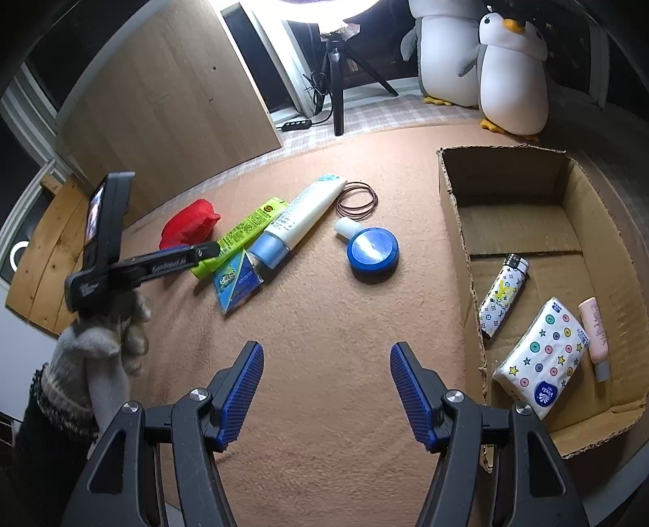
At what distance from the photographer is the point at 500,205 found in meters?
0.213

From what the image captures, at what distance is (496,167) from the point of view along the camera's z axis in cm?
19.4

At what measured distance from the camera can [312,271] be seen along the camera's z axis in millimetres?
260

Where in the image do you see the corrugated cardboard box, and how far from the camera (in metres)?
(458, 227), 0.156 metres

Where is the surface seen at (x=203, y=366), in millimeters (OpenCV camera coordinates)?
(-140, 97, 250)

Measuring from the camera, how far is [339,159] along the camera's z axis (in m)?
0.340

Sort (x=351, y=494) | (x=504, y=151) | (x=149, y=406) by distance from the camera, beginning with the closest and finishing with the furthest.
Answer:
(x=351, y=494), (x=504, y=151), (x=149, y=406)

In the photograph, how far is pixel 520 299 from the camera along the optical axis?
16.9cm

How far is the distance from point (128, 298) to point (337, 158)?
0.324 metres

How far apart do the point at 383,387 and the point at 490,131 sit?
1.299ft

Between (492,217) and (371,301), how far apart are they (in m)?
0.156

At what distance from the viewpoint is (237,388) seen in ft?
0.265

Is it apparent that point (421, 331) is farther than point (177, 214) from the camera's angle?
No

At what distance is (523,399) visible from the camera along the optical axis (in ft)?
0.380

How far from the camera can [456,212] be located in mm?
160

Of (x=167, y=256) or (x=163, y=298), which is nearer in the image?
(x=167, y=256)

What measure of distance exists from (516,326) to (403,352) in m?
0.138

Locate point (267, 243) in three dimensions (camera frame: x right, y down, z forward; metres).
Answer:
(-0.062, -0.040, 0.261)
